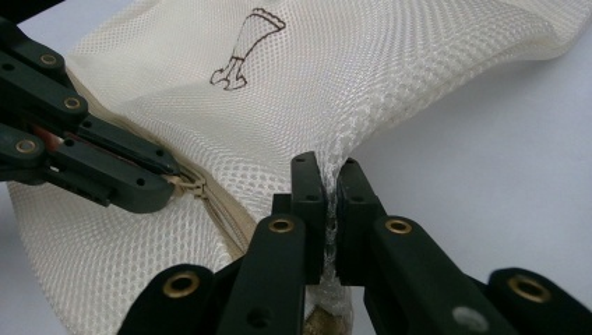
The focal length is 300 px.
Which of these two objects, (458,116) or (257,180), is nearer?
(257,180)

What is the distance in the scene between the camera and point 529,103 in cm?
18.9

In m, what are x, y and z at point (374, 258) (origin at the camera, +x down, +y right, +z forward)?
(0.022, 0.019, 0.073)

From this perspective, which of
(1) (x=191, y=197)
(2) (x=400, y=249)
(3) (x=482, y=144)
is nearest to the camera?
(2) (x=400, y=249)

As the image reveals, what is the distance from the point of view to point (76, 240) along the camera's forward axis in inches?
5.87

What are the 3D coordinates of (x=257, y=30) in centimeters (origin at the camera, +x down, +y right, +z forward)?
(-11.2, -3.0, 24.4)

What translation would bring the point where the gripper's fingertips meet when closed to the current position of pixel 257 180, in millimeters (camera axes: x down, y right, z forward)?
(-3, -24, 9)

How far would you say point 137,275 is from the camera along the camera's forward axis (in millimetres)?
123

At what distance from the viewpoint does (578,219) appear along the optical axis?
146 millimetres

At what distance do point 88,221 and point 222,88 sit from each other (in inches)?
5.22

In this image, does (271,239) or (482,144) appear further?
(482,144)

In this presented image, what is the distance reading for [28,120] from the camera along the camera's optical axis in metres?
0.13

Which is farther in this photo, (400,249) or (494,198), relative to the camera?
(494,198)

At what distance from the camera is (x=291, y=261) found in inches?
2.40

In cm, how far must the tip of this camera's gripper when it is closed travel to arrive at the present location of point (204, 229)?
4.8

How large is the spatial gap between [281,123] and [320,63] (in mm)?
52

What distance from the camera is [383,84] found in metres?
0.12

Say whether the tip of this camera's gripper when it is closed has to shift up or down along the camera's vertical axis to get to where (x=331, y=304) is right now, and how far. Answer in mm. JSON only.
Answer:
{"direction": "down", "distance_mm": 33}

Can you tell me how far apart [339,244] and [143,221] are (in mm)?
97

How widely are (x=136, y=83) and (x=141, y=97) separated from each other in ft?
0.08

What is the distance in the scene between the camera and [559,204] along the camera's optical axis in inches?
5.94

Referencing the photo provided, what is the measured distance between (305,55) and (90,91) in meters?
0.19

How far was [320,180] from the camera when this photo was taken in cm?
9.3

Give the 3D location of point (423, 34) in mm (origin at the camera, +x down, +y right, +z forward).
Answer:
(-62, 60, 139)

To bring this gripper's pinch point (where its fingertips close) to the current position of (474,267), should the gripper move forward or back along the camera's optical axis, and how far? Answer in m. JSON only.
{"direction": "forward", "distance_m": 0.030}

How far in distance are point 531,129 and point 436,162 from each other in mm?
61

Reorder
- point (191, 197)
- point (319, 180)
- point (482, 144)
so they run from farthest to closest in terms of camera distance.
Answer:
point (482, 144), point (191, 197), point (319, 180)
